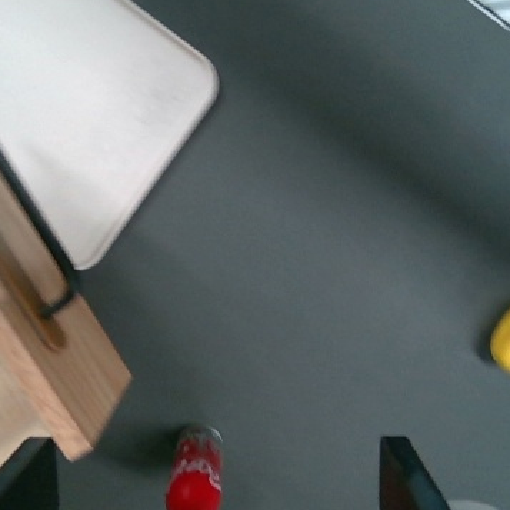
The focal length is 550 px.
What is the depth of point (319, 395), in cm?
62.4
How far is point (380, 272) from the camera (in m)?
0.61
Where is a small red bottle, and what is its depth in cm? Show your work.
Pixel: (192, 486)
Opposite edges: (168, 489), (222, 500)
Span in pixels = sqrt((222 - 168)**2 + (500 - 489)**2) = 55 px
Physical span ~ 5.2 cm
Distance from the camera = focal length * physical span / span in pixels = 550 * 5.2 / 55 = 52.0 cm
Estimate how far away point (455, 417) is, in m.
0.63
